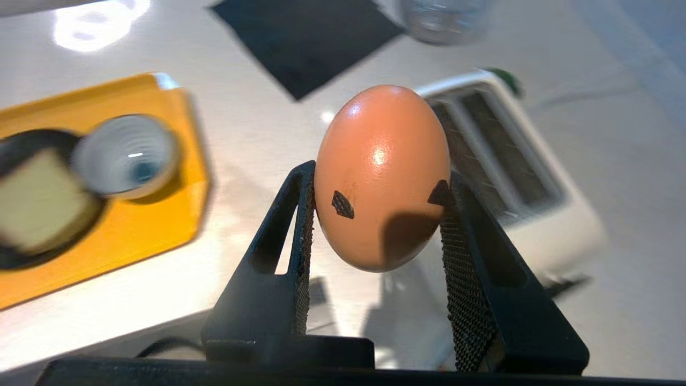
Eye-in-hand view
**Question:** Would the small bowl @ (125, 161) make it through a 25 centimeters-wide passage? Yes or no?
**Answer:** Yes

